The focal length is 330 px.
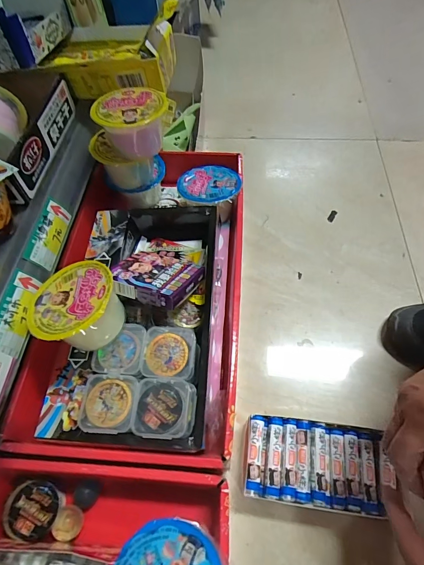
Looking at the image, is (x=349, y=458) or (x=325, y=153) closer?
(x=349, y=458)

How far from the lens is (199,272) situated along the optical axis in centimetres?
41.3

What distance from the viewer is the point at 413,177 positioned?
0.65 m

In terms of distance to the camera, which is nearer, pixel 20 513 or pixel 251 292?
pixel 20 513

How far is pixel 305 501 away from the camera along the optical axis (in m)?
0.34

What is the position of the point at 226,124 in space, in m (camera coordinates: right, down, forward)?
(0.034, -0.367, 0.772)

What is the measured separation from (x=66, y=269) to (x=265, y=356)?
0.927 feet

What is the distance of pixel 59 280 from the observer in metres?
0.36

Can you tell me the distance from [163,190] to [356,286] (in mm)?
357

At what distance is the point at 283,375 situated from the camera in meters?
0.46

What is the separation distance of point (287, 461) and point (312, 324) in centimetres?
19.7

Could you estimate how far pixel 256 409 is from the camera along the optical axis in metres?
0.43

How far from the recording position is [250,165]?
0.68 m

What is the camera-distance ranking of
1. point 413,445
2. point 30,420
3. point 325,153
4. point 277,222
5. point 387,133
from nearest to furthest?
point 413,445 → point 30,420 → point 277,222 → point 325,153 → point 387,133

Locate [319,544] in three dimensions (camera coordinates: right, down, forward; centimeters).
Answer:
(11.6, 28.2, 36.0)

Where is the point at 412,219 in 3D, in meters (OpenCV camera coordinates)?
(0.355, -0.111, 0.589)

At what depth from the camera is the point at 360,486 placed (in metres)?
0.36

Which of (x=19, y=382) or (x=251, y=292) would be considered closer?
(x=19, y=382)

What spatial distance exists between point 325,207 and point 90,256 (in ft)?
1.38

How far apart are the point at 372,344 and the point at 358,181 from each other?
1.098 feet

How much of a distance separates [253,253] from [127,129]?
0.27 meters

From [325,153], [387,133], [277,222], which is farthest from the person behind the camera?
[387,133]

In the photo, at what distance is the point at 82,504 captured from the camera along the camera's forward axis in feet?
1.11
